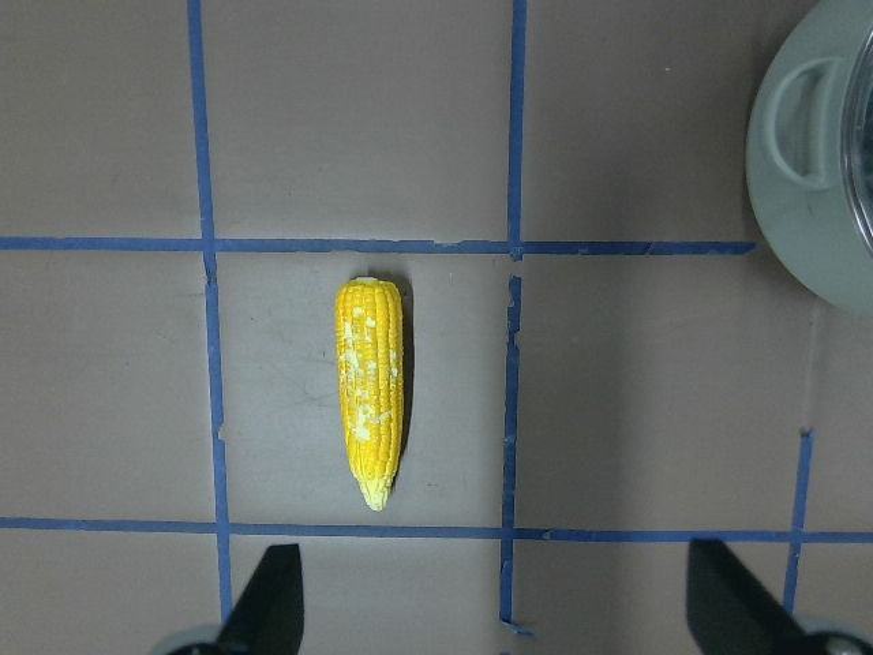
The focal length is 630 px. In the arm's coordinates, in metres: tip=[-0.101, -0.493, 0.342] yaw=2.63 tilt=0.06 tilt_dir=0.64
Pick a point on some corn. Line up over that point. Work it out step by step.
Corn: pixel (368, 300)
Going straight down, the gripper lands at: (467, 330)
Gap right in the picture ≈ -0.073 m
Gap up in the picture ≈ 0.029 m
Picture right, in the arm's axes = (cos(yaw), sin(yaw)) = (cos(2.63), sin(2.63)) = (-0.872, 0.490)
Picture up, in the arm's axes = (-sin(yaw), cos(yaw)) = (-0.490, -0.872)
Move = gap right * picture right + gap up * picture up = -0.073 * (-0.872, 0.490) + 0.029 * (-0.490, -0.872) = (0.049, -0.061) m
Target = tip + move = (-0.101, -0.493) + (0.049, -0.061) = (-0.052, -0.554) m
Length of the move = sqrt(0.049^2 + (-0.061)^2) = 0.078 m
Lined up before the move (within 0.02 m)? 0.078 >= 0.02, so no
